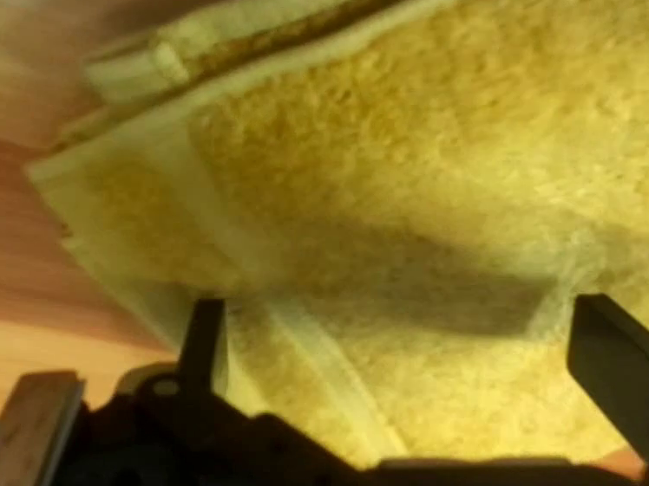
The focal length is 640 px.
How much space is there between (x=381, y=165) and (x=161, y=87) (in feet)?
0.152

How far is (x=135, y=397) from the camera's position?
11.0 centimetres

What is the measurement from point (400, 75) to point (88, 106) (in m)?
0.063

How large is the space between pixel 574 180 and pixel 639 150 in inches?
0.56

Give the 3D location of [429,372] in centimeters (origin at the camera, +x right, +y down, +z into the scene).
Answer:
(2.8, 3.5, 17.1)

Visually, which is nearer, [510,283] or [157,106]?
[157,106]

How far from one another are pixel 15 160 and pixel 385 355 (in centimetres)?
10.0

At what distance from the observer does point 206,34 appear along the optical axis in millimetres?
114

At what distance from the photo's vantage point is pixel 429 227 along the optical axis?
0.143 metres

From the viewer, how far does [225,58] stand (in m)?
0.118

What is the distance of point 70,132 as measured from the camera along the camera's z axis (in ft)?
0.414

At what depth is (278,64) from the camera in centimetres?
11.8

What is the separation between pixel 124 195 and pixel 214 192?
0.019m

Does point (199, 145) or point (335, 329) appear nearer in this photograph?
point (199, 145)

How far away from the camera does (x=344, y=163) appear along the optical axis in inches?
5.16

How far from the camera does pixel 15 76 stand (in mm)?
124

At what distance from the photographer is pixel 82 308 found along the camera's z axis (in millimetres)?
163

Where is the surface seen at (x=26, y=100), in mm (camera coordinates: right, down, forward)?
(-61, -29, 127)

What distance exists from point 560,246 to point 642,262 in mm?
23

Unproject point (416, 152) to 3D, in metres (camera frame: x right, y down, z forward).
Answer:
(0.019, -0.019, 0.132)

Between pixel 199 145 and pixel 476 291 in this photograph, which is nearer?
pixel 199 145
